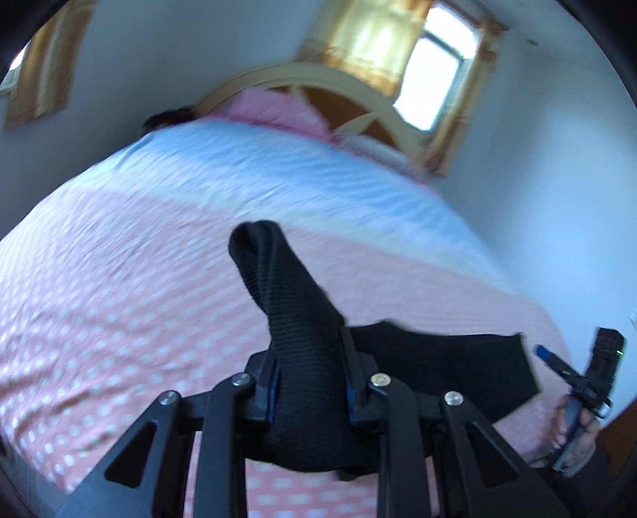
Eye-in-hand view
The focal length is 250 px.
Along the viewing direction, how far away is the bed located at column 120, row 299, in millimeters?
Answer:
around 193 mm
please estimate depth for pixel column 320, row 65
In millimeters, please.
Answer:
around 1282 mm
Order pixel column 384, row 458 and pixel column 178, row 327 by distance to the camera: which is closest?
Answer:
pixel column 384, row 458
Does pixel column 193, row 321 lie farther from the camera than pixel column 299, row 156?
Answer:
no
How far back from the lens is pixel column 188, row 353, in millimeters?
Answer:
around 191 mm
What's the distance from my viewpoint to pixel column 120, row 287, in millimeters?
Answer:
around 203 mm
